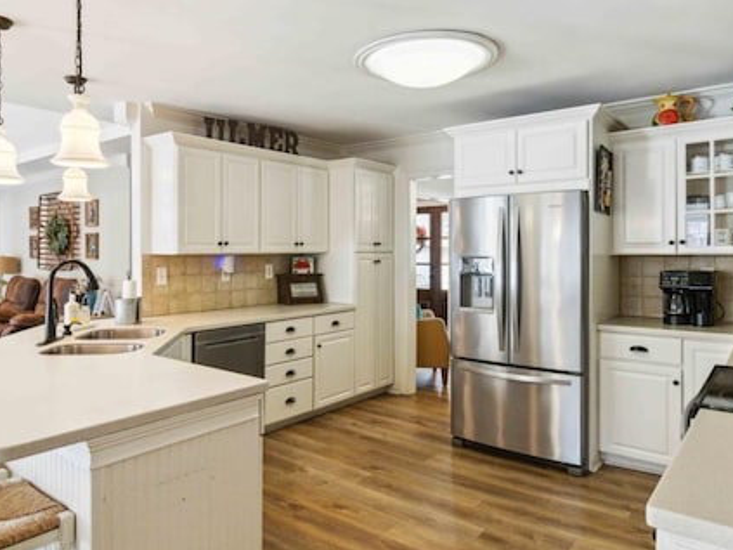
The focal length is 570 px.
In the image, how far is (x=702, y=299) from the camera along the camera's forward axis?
11.4ft

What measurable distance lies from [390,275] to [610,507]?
9.18ft

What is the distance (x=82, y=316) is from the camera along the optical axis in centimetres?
330

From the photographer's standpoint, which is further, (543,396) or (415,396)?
(415,396)

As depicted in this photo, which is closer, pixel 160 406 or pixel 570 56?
pixel 160 406

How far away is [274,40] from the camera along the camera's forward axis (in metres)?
2.87

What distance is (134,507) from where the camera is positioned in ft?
5.04

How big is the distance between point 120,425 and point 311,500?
178cm

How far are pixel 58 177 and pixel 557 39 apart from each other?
6841 mm

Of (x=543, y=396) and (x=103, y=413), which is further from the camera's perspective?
(x=543, y=396)

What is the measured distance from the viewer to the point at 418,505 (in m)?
2.95

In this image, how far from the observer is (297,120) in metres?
4.50

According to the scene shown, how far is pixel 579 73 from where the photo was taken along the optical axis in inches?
135

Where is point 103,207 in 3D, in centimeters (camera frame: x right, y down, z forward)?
(-309, -79, 662)

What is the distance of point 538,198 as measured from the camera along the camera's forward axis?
355cm

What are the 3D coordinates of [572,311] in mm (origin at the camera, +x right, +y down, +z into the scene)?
(1215, 220, 3456)

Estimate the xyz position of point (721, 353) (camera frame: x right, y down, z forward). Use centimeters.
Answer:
(192, 43, 319)

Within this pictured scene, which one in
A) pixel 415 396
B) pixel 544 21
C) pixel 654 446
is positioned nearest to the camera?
pixel 544 21

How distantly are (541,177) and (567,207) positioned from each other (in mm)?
262

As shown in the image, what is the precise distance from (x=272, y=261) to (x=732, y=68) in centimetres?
346

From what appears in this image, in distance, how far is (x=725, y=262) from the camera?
372 centimetres

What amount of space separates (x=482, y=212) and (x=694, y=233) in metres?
1.25

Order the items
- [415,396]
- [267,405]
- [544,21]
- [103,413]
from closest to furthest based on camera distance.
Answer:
[103,413]
[544,21]
[267,405]
[415,396]
